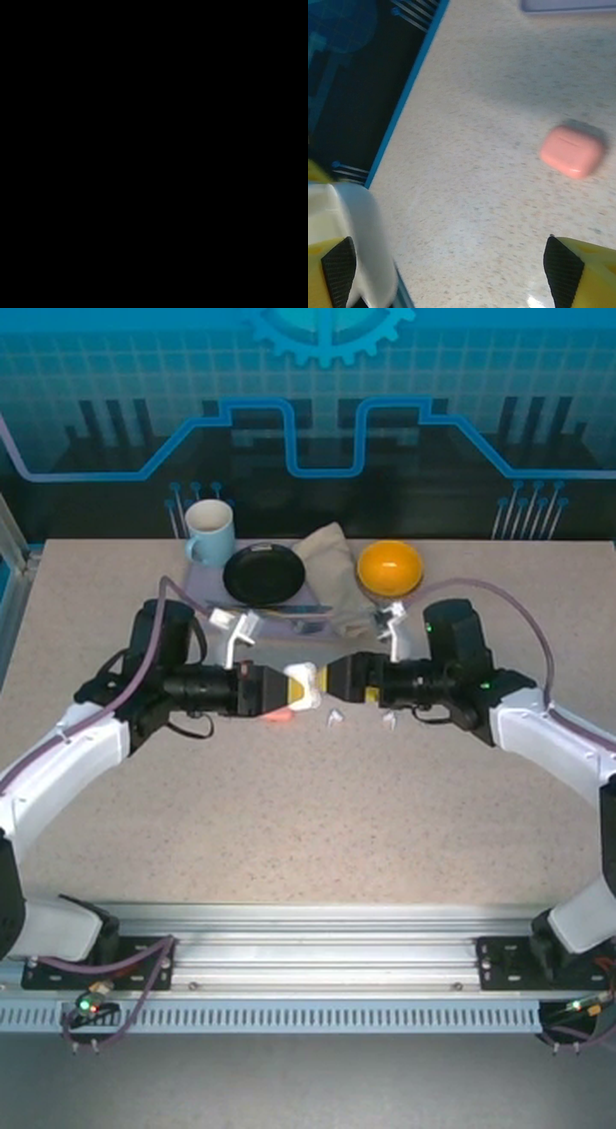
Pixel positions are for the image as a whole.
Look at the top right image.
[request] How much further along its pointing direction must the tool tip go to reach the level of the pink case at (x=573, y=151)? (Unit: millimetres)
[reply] Something like 149 millimetres.
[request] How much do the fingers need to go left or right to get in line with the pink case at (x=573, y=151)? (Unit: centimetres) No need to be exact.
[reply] Looks like 12 centimetres right.
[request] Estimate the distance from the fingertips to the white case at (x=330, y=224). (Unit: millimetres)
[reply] Around 52 millimetres, I'd say.
